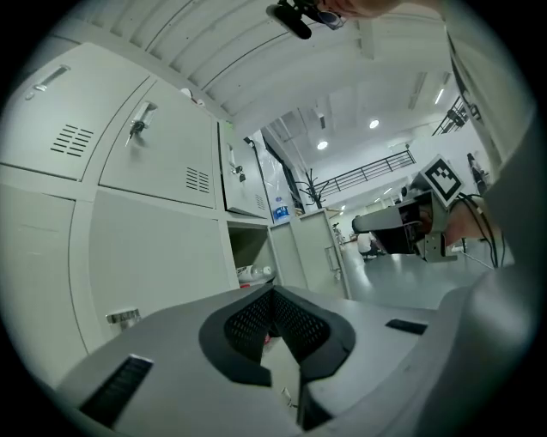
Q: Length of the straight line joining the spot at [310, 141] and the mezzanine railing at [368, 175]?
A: 310.5 centimeters.
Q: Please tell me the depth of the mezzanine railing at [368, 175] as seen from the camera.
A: 495.3 centimeters.
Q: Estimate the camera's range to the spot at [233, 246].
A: 70.3 centimeters.
